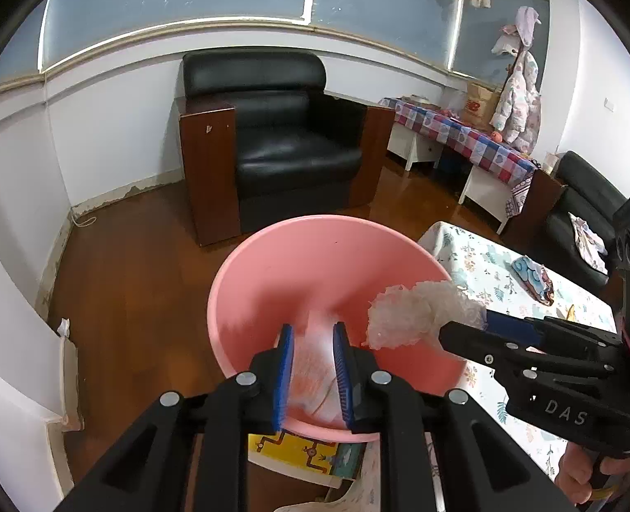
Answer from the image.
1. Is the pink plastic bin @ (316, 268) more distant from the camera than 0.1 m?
Yes
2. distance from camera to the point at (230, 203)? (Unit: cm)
90.0 cm
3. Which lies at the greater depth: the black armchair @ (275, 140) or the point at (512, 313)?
The black armchair @ (275, 140)
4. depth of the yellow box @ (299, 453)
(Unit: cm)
27.9 cm
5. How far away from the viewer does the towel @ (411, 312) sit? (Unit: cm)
14.2 cm
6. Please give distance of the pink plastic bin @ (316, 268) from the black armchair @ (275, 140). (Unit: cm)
89.5 cm
